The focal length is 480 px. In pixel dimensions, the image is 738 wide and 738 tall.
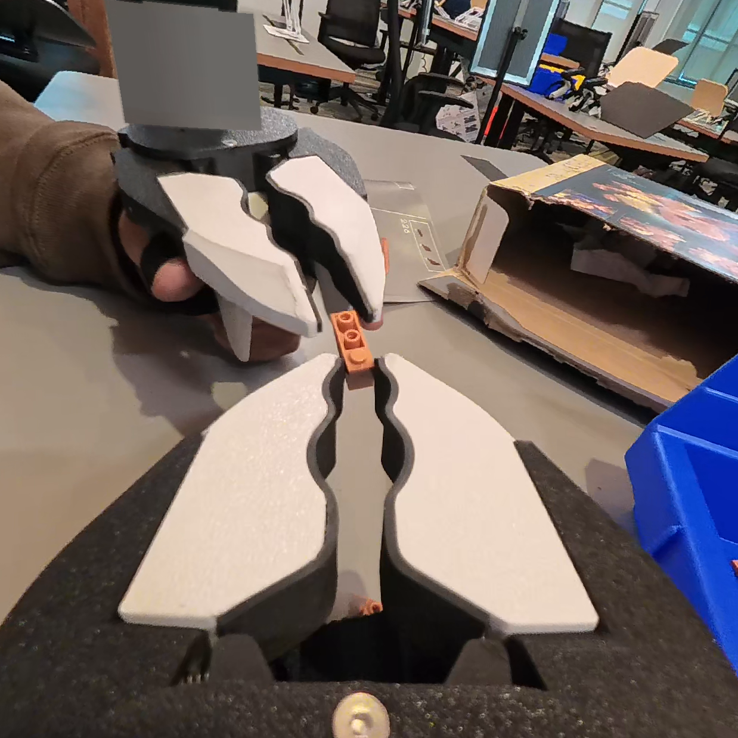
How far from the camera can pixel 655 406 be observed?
314 millimetres

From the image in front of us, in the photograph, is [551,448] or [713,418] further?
[551,448]

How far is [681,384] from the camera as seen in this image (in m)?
0.37

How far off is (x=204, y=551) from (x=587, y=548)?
59mm

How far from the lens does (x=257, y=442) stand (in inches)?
3.66

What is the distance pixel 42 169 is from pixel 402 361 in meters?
0.27

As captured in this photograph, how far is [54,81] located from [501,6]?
175.2 cm

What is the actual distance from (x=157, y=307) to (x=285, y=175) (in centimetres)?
14.7

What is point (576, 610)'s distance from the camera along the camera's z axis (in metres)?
0.06

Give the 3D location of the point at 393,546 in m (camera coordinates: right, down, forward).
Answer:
(0.004, 0.028, 0.073)

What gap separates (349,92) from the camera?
177.47 inches

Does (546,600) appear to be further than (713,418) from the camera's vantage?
No

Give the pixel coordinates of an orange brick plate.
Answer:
(354, 348)

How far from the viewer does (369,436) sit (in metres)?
0.26

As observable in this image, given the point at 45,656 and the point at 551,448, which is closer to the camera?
the point at 45,656

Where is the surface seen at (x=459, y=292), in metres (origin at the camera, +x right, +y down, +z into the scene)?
(0.069, -0.057, 0.370)

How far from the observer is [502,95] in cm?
311.1

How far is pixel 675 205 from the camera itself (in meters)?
0.49
